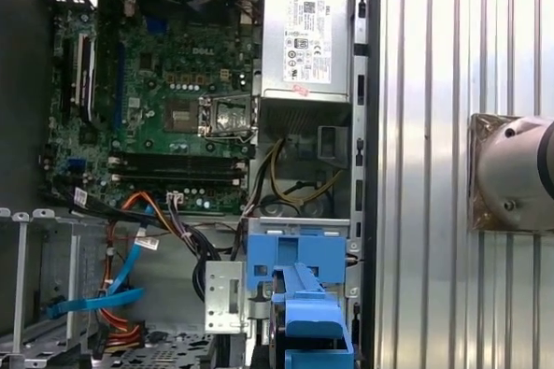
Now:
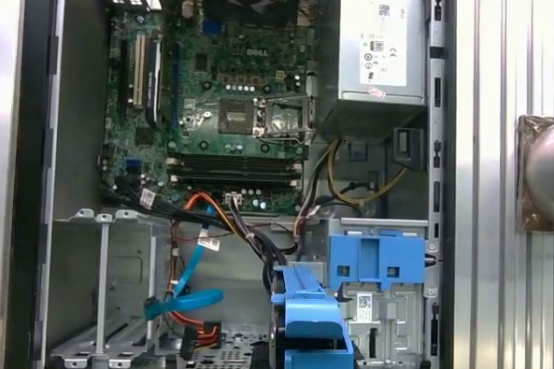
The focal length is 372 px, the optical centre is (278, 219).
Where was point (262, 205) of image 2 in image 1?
[206, 204]
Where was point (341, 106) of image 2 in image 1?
[265, 104]
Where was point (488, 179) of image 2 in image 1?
[440, 178]
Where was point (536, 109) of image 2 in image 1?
[490, 108]
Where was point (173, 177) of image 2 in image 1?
[114, 177]
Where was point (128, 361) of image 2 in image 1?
[44, 360]
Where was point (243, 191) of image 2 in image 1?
[186, 191]
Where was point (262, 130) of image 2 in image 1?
[206, 129]
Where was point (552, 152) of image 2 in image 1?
[502, 151]
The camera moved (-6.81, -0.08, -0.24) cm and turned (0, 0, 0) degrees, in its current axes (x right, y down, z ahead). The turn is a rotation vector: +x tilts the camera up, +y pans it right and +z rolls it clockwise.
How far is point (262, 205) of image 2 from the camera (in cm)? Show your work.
Match in image 1: (206, 204)
Lens distortion: small
With the camera's turn undone = (206, 204) rotated by (0, 0, 0) degrees = (206, 204)
Shift in x = 206 - 262 = -56 px
Pixels from centre = 206 - 278 = -72 px
Depth = (focal length * move right - pixels from centre * move ahead) / shift = (372 * (-6.81) - (-72) * (-0.24)) / (-56) = (-2533.32 - 17.28) / (-56) = -2550.6 / (-56) = 45.5 cm
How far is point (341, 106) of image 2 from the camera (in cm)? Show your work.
Match in image 1: (265, 104)
Lens distortion: small
With the camera's turn undone = (265, 104) rotated by (0, 0, 0) degrees = (265, 104)
Shift in x = 265 - 341 = -76 px
Pixels from centre = 265 - 278 = -13 px
Depth = (focal length * move right - pixels from centre * move ahead) / shift = (372 * (-6.81) - (-13) * (-0.24)) / (-76) = (-2533.32 - 3.12) / (-76) = -2536.44 / (-76) = 33.4 cm
